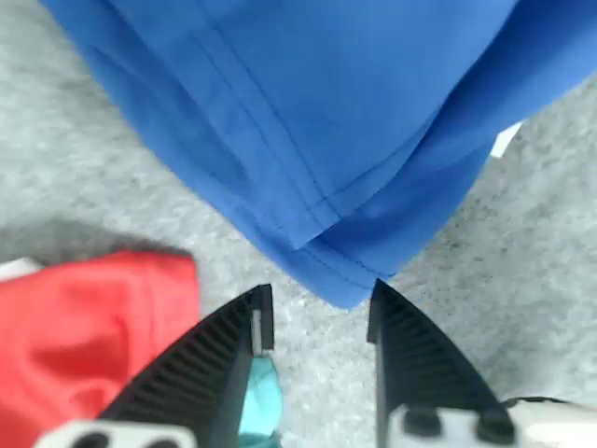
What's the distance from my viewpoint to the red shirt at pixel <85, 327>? 14.6 cm
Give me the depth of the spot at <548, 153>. 15.9 cm
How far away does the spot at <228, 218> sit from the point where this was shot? 15.4 cm
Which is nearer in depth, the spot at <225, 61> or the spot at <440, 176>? The spot at <225, 61>
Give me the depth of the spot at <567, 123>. 15.4 cm
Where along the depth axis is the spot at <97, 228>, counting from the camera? 15.2 cm
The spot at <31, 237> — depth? 15.2 cm
